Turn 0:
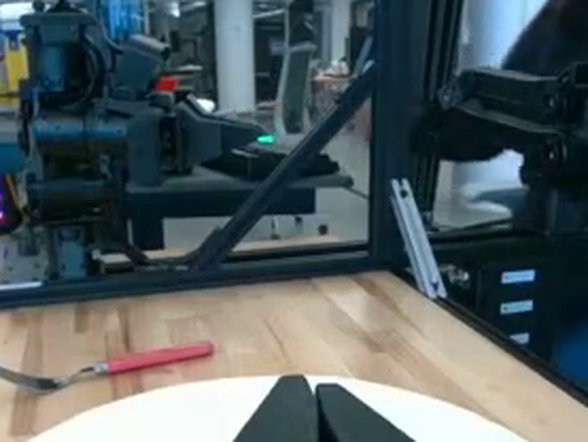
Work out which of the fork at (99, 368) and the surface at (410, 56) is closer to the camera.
The fork at (99, 368).

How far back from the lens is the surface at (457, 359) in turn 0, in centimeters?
Roughly 46.6 cm.

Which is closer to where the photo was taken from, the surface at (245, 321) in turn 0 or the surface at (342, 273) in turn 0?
The surface at (245, 321) in turn 0.

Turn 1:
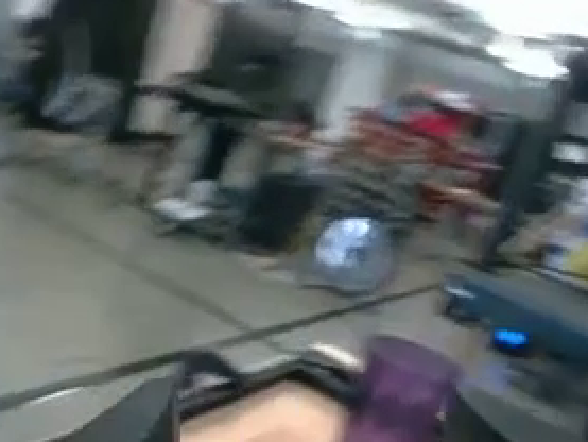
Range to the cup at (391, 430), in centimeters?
Roughly 53.1 cm.

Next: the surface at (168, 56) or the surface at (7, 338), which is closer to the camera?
The surface at (7, 338).

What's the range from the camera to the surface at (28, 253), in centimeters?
Roughly 316.4 cm.

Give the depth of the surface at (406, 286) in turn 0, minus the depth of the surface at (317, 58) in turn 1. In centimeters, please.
-351.6 cm.

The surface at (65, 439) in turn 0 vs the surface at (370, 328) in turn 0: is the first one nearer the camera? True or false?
True.

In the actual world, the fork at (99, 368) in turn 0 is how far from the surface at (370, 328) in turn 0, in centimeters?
Roughly 20.1 cm.

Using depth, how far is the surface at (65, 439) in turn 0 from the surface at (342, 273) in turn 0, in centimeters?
Roughly 32.7 cm.

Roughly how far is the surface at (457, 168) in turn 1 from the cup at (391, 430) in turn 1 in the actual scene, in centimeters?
Roughly 342.5 cm.

